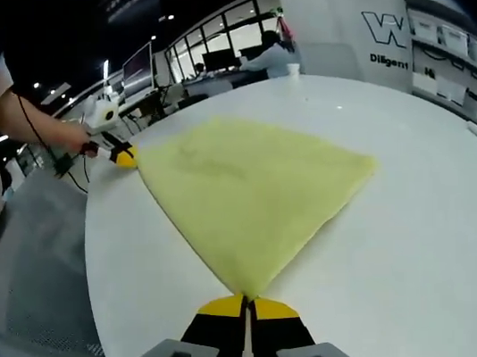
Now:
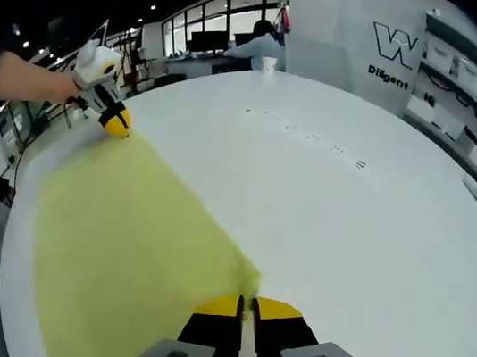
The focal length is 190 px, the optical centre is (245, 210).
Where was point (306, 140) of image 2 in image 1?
[355, 110]
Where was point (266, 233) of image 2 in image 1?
[362, 142]
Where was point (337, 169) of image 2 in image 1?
[379, 121]
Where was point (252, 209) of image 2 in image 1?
[349, 135]
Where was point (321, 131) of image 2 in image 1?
[360, 106]
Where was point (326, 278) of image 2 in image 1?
[398, 155]
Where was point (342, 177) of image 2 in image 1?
[383, 124]
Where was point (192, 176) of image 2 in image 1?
[305, 127]
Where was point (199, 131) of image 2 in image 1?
[286, 111]
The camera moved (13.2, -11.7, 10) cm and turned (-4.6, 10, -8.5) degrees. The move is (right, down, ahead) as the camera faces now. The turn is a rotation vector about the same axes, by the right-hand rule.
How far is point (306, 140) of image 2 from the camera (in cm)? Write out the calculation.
In image 1: (355, 110)
Lens distortion: too large to triangulate
Depth by eye ≈ 26.1 cm
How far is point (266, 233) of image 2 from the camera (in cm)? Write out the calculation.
In image 1: (362, 142)
Lens distortion: too large to triangulate
Depth by eye ≈ 15.4 cm
